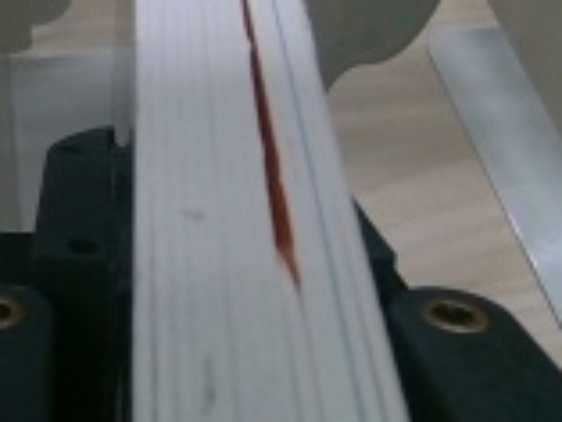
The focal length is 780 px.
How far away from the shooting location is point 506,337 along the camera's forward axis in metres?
0.079

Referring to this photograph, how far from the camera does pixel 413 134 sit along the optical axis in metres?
0.242

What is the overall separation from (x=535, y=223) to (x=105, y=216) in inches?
6.50

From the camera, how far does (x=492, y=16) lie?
0.273 meters

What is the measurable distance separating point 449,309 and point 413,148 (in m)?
0.160

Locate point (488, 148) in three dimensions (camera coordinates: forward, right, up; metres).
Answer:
(0.243, 0.058, 0.019)

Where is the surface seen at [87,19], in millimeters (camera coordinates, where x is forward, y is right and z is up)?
(245, -63, 63)

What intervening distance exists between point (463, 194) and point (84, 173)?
0.502 feet

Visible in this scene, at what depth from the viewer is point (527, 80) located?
259 millimetres

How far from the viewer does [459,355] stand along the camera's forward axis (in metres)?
0.075

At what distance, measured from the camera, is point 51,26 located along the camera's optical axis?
0.791 ft

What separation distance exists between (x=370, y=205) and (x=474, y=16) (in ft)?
0.287

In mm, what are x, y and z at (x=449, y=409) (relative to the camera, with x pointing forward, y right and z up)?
(68, 13, -16)

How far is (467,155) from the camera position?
241 mm

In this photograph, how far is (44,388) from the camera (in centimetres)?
6.3

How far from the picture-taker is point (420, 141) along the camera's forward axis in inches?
9.49
